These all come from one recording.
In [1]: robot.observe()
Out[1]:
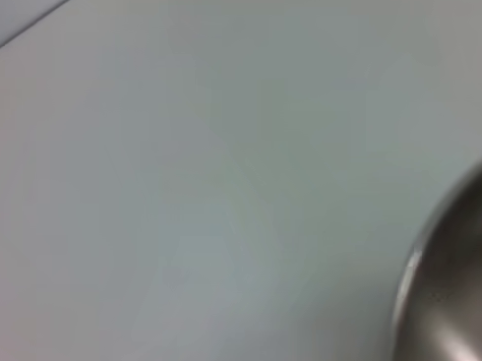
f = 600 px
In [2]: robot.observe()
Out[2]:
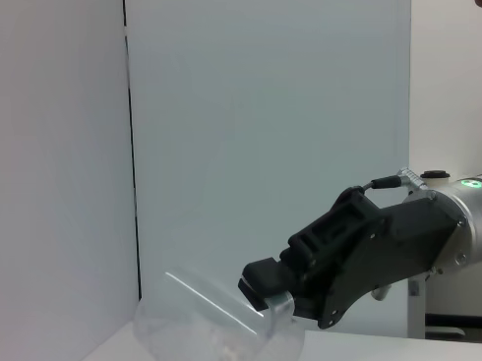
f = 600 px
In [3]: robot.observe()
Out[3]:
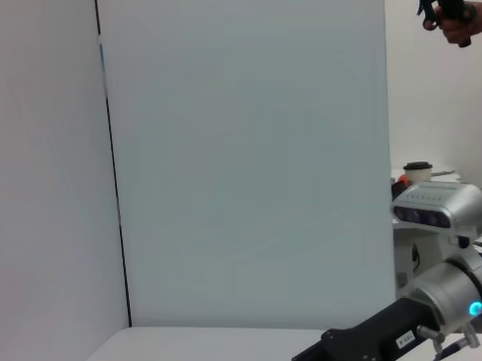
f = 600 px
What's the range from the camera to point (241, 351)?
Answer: 31.4 inches
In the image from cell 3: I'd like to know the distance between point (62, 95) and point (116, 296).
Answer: 12.6 inches
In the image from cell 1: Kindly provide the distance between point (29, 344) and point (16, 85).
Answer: 5.8 inches
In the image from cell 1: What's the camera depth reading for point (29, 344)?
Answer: 10.8 inches
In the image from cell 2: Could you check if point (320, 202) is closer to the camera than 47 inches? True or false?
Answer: true
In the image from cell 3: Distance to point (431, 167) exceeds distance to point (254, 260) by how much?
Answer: 46.5 inches
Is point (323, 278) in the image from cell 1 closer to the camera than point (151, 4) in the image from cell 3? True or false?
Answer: true
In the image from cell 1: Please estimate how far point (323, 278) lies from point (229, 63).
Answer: 5.3 inches
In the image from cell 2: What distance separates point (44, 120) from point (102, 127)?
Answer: 5.5 inches
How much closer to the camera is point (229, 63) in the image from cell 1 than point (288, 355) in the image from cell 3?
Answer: 17.0 inches
